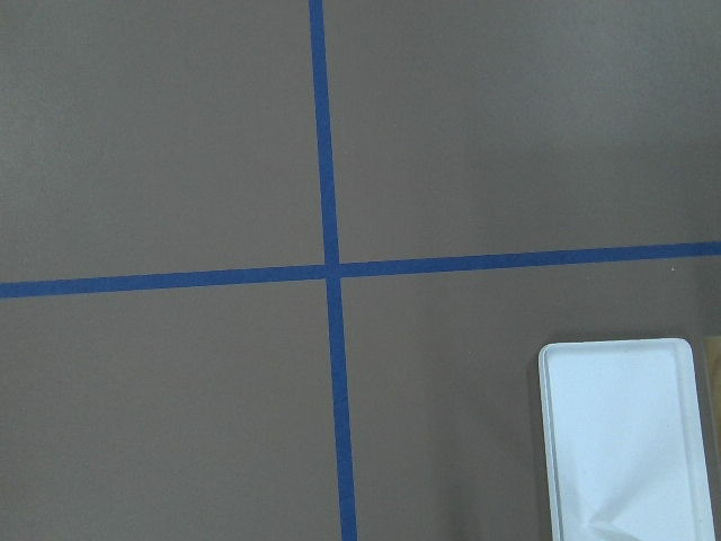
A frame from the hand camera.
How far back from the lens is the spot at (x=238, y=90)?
It's 0.375 m away.

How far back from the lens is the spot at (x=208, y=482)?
It's 0.334 m away.

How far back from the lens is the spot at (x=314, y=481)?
It's 0.338 m away.

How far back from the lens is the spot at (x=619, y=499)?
It's 0.345 m away.

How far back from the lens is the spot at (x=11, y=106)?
It's 0.364 m away.

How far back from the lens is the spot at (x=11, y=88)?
It's 0.366 m away.

